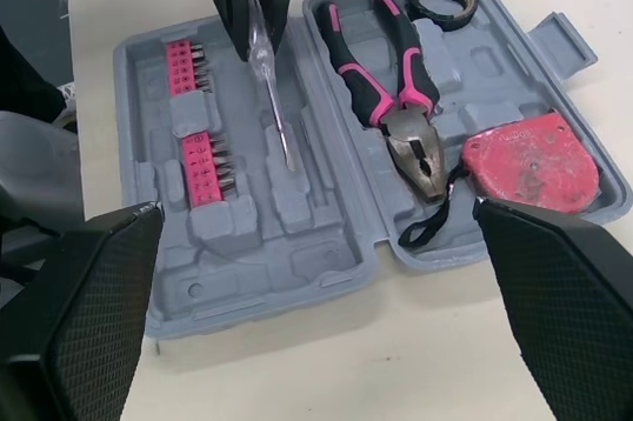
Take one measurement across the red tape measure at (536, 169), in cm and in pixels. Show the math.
Real size ≈ 5.7 cm
Edges: (478, 185), (589, 155)
Apparent size = √((589 − 478)² + (185 − 155)²) = 115 px
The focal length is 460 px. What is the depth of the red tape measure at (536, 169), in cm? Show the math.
Depth = focal length × real size ÷ apparent size = 460 × 5.7 ÷ 115 = 22.8 cm
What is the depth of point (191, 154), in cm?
26.0
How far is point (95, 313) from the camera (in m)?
0.066
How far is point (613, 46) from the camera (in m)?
0.287
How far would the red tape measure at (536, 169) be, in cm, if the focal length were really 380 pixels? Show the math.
Depth = focal length × real size ÷ apparent size = 380 × 5.7 ÷ 115 = 18.8 cm
